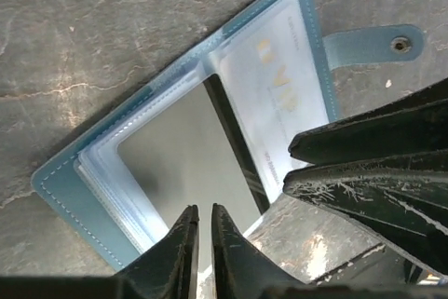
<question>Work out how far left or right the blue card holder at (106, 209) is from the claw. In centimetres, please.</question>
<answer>Something like 4.0 centimeters left.</answer>
